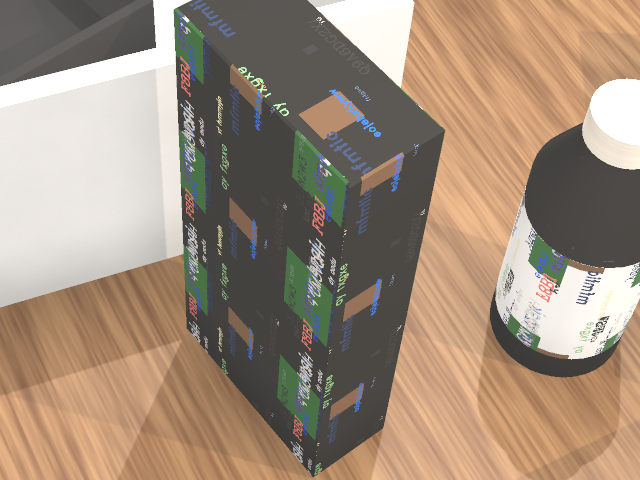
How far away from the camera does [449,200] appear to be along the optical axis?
1.993 ft

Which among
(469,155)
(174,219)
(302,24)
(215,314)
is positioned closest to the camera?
(302,24)

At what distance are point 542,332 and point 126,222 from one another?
172 mm

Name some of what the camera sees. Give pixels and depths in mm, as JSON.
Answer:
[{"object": "bottle", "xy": [576, 243], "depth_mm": 485}]

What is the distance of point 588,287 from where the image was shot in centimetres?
50.3

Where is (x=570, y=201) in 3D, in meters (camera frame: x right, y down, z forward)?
(0.089, -0.014, 0.480)

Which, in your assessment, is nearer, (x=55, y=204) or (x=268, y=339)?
(x=268, y=339)

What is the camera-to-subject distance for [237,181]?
43.7cm

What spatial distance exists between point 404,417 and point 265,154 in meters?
0.17

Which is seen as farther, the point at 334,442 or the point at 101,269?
the point at 101,269

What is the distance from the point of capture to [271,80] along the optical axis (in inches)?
15.53

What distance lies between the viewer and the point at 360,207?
387 mm

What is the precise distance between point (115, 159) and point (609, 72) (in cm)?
26.7

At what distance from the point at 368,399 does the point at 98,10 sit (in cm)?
25.6

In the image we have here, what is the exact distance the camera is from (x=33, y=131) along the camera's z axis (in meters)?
0.48

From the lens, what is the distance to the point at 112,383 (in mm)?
544

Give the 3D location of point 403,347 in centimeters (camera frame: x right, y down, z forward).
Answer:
(3.5, 4.5, 56.2)

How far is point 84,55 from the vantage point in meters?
0.60
